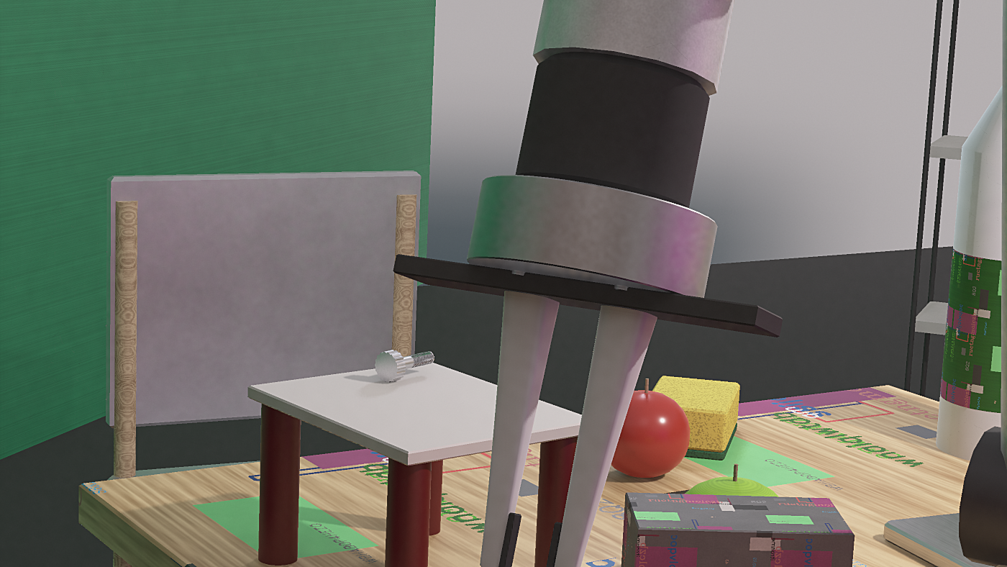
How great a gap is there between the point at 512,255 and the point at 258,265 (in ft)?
6.732

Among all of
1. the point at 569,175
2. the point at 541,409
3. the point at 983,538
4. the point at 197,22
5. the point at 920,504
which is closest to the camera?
the point at 569,175

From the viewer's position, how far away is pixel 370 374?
48.52 inches

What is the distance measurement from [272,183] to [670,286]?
2.046 metres

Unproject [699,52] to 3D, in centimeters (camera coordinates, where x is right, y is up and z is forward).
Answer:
(5.7, 6.7, 57.9)

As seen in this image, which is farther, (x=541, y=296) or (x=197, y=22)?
(x=197, y=22)

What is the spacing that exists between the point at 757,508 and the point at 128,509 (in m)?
0.431

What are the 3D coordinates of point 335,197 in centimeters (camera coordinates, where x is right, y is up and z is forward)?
(-22.2, 11.4, 261.7)

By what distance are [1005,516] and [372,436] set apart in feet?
1.118

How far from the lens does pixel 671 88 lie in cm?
57.5

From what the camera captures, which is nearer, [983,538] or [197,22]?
[983,538]

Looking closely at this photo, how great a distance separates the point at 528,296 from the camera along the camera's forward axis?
591 millimetres

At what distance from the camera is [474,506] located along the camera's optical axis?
4.363 feet

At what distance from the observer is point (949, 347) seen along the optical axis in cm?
150.6

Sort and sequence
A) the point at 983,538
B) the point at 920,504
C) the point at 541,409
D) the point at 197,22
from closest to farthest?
1. the point at 983,538
2. the point at 541,409
3. the point at 920,504
4. the point at 197,22

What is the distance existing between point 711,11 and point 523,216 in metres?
0.084

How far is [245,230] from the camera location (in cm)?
257.5

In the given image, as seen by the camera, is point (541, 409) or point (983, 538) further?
point (541, 409)

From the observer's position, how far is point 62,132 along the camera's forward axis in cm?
429.0

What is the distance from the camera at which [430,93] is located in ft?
20.297

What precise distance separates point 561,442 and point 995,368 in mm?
471

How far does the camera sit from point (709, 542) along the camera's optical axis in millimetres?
1058

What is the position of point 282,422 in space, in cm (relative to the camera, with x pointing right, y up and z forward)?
(-13.2, -8.3, 118.0)
